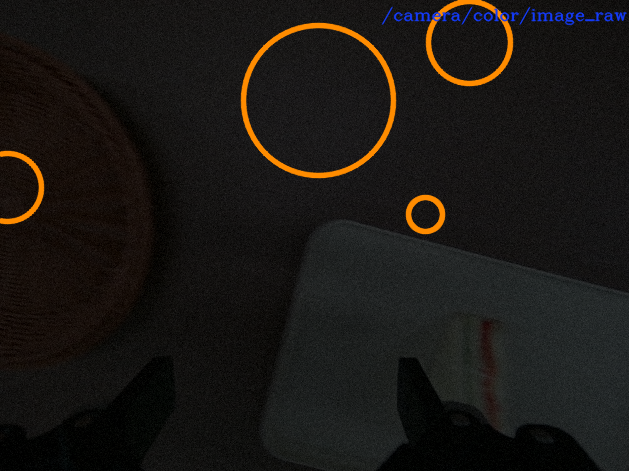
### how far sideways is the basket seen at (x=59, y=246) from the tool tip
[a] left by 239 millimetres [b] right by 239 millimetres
a

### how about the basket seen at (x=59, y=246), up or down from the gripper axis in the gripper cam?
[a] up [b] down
a

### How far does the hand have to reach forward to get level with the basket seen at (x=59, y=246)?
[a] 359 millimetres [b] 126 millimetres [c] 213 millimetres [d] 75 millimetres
c

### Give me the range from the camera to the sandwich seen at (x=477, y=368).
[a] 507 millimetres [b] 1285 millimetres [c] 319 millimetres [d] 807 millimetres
c

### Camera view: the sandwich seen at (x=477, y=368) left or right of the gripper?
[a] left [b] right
b

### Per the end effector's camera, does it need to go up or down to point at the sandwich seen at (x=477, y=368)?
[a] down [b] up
a

